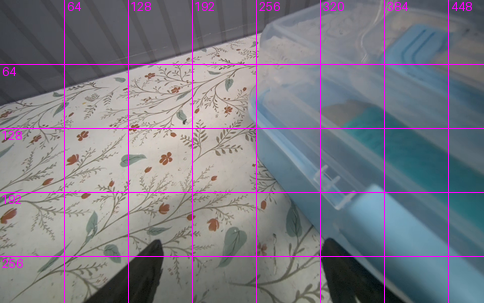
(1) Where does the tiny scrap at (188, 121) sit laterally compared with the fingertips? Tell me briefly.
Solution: Looks like 7.5 cm to the left.
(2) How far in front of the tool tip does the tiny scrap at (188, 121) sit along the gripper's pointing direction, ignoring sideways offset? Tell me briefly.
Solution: 17.7 cm in the pointing direction.
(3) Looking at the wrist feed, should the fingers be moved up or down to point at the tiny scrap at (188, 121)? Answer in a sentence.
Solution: Move the hand up.
